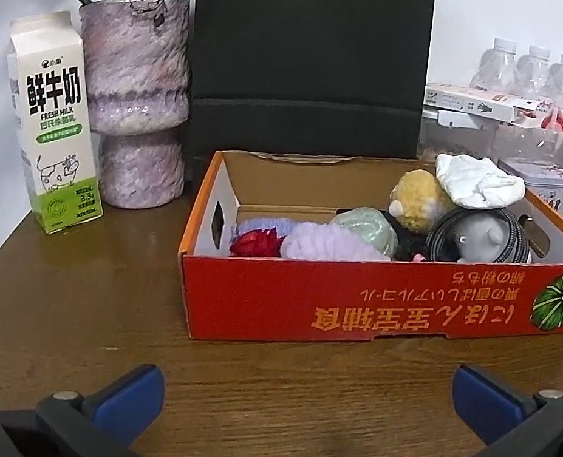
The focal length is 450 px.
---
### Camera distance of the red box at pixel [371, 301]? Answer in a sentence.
In this image, the depth of the red box at pixel [371, 301] is roughly 295 mm.

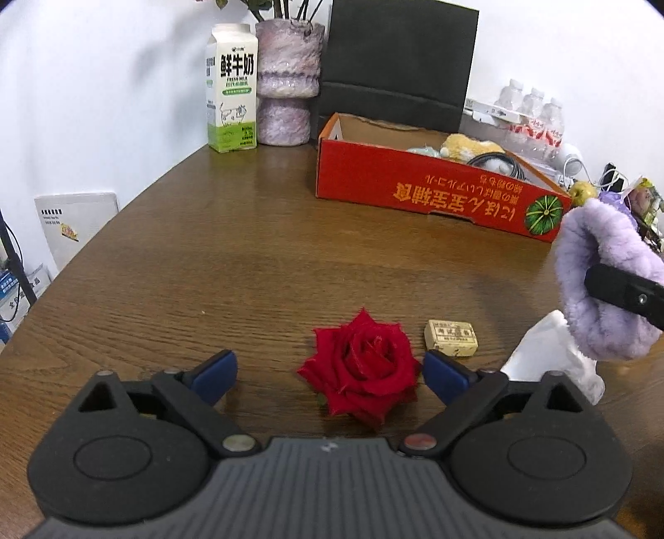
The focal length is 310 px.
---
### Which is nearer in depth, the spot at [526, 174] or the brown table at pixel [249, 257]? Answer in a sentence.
Out of the spot at [526, 174] and the brown table at pixel [249, 257], closest to the camera is the brown table at pixel [249, 257].

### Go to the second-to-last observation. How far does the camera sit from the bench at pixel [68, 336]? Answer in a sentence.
Looking through the camera, the bench at pixel [68, 336] is about 307 mm away.

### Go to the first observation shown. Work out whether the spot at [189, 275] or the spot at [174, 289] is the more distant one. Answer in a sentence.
Comparing the spot at [174, 289] and the spot at [189, 275], the more distant object is the spot at [174, 289].

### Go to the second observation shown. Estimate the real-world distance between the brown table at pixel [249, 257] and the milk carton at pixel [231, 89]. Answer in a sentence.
The actual distance between the brown table at pixel [249, 257] and the milk carton at pixel [231, 89] is close to 347 mm.

